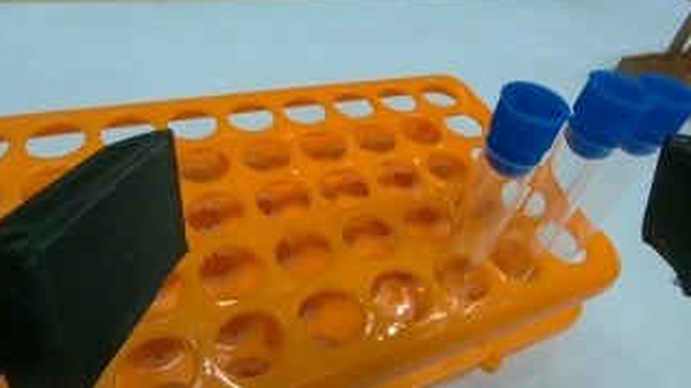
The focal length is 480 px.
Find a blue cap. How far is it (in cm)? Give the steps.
Pixel: (532, 112)
Edge pixels: (507, 175), (540, 88)
Size in pixels = sqrt((540 - 507)^2 + (175 - 88)^2) = 93 px
Actual size ≈ 2.2 cm
Distance = focal length * actual size / size in pixels = 480 * 2.2 / 93 = 11.4 cm
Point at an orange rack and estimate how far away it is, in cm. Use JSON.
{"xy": [301, 306], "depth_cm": 13.5}
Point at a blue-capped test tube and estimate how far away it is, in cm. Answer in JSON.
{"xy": [613, 103], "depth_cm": 11.3}
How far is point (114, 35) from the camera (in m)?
0.30
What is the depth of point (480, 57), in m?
0.37
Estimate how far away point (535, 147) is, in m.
0.11
